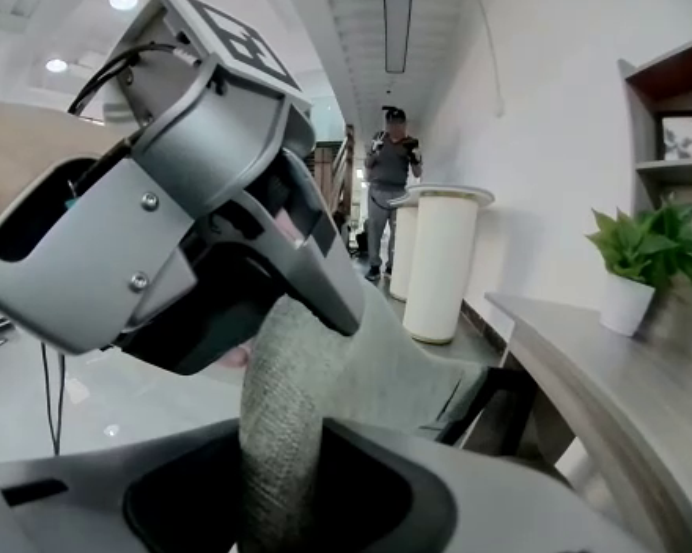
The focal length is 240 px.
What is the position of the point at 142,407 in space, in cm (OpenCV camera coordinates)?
(-87.0, 56.8, 69.5)

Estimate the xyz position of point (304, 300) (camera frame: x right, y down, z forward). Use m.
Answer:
(-0.020, 0.012, 0.114)

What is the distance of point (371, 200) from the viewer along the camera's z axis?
8.340ft

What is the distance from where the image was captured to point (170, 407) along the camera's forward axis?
0.735 meters

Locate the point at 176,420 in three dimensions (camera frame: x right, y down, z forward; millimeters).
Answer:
(-668, 584, 696)

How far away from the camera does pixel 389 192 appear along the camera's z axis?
2449mm

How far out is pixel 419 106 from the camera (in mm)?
3343

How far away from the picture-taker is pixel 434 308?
3.753 ft

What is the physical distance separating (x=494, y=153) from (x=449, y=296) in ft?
3.271

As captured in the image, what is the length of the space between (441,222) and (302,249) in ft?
3.594

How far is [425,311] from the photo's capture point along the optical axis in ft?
3.825

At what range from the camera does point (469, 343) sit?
1200mm

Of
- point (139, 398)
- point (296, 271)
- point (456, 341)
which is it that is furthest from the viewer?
point (456, 341)

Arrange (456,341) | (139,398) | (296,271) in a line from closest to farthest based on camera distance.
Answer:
(296,271) < (139,398) < (456,341)

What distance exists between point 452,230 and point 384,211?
5.082ft

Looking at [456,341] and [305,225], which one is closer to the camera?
[305,225]

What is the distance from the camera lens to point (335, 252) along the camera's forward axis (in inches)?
4.79

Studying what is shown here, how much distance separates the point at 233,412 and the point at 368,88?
12.768 ft

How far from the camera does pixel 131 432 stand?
56.7 centimetres

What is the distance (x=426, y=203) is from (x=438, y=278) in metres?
0.354

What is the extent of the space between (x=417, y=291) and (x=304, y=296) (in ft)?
3.797

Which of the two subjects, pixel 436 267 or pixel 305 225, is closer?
pixel 305 225
